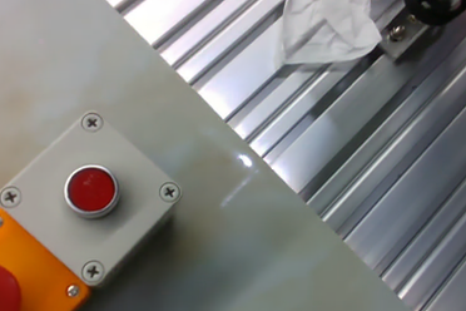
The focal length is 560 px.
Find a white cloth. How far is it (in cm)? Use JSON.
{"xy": [331, 34], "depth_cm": 45.5}
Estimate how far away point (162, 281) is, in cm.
38.8
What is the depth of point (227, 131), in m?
0.42
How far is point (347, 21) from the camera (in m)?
0.45
